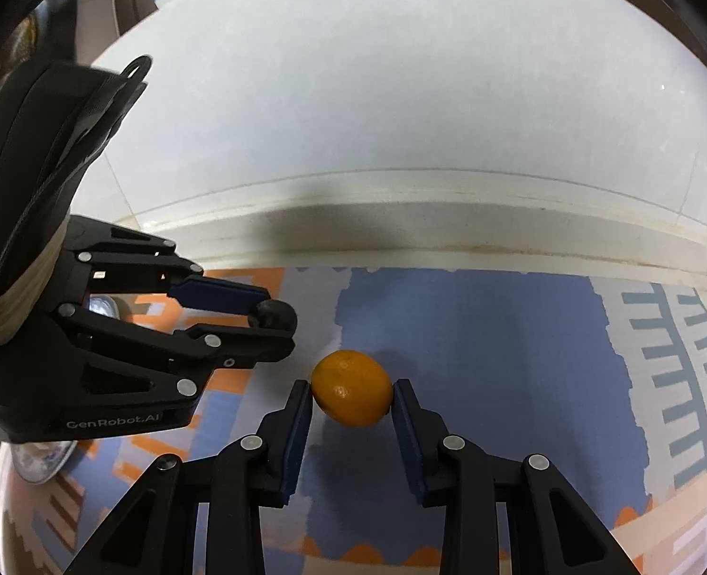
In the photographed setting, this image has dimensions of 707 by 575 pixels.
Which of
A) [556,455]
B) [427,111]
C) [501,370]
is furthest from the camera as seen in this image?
[427,111]

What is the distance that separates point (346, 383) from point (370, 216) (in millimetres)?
138

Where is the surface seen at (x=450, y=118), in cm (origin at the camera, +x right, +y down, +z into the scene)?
(6.4, -11.4, 16.5)

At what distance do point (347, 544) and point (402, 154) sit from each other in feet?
0.755

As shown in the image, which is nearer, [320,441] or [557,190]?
[320,441]

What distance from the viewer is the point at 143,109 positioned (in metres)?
0.166

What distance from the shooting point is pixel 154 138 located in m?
0.188

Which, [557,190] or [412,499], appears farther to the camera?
[557,190]

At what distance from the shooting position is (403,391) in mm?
105

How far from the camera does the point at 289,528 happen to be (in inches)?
3.77

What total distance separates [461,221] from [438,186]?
3.1 centimetres

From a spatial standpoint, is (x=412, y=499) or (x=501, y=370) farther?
(x=501, y=370)

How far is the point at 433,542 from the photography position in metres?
0.085

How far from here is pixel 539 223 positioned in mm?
189

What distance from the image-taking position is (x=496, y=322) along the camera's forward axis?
163 mm

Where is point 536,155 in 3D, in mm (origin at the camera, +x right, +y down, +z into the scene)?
(133, -99, 168)

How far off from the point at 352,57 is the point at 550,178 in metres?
0.167

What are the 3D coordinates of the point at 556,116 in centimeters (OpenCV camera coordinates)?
(14.1, -12.3, 14.2)

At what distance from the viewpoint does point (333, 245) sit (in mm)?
234

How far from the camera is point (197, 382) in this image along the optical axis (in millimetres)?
98

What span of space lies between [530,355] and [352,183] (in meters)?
0.167

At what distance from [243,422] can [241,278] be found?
11.9 cm

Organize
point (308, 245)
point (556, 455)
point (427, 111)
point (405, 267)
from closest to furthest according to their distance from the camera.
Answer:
point (556, 455) → point (427, 111) → point (405, 267) → point (308, 245)
